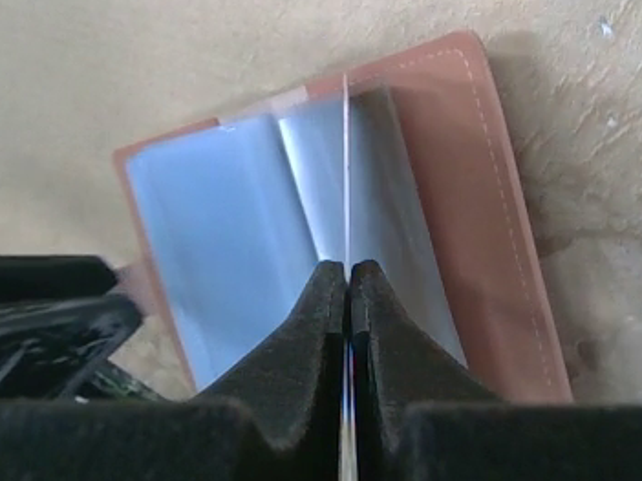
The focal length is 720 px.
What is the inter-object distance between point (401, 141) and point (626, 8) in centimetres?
6.2

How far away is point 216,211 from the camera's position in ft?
0.750

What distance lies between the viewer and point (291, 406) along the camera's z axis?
0.077 meters

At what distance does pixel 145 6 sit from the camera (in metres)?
0.233

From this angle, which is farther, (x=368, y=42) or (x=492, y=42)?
(x=368, y=42)

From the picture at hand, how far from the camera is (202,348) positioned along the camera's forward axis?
0.255 meters

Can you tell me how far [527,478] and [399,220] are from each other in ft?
0.498

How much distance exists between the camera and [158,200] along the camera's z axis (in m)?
0.247

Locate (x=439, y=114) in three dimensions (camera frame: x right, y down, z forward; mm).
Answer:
(29, -31, 173)

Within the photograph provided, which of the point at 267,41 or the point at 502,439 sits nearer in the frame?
the point at 502,439

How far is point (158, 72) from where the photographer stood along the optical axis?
23.9 cm

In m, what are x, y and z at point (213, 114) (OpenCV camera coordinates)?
(-0.034, -0.040, 0.229)

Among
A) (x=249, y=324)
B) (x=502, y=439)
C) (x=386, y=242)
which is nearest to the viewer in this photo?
(x=502, y=439)

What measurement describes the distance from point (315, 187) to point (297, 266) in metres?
0.026

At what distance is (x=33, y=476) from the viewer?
1.31 inches

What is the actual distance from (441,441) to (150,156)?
0.730 ft

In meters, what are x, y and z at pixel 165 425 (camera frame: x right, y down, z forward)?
(-0.007, 0.009, 0.035)

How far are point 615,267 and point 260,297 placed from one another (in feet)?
0.357

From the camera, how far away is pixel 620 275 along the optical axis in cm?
16.1

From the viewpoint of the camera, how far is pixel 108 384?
12.70 inches

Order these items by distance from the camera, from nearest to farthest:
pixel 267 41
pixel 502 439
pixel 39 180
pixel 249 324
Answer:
pixel 502 439 < pixel 267 41 < pixel 249 324 < pixel 39 180

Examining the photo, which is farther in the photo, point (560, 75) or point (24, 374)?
point (24, 374)

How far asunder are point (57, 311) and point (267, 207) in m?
0.066
